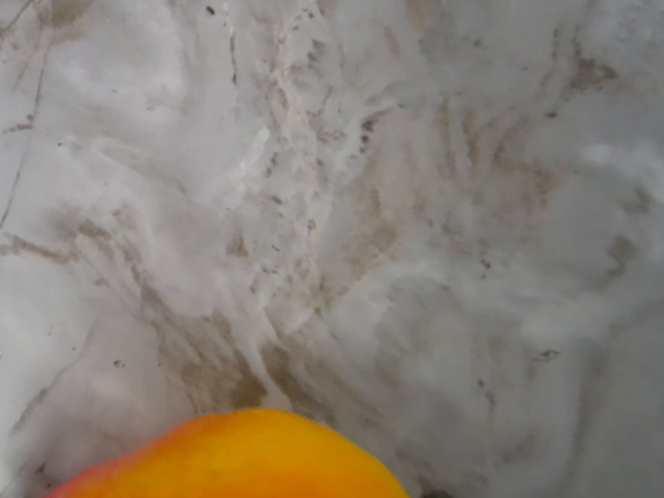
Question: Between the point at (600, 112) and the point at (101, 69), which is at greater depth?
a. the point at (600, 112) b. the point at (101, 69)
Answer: a

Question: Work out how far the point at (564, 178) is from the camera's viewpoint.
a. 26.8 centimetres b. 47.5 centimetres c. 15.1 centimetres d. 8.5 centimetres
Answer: c

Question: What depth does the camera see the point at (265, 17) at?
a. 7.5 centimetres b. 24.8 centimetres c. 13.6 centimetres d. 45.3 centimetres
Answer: c

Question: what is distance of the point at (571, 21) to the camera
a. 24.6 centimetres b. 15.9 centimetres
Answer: b

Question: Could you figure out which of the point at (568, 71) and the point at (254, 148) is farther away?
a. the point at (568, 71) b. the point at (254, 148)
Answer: a

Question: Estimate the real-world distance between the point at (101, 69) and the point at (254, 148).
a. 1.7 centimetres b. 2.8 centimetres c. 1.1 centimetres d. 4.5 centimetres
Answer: d

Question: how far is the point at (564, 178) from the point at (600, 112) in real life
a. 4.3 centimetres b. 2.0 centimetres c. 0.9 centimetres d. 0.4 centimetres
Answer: b

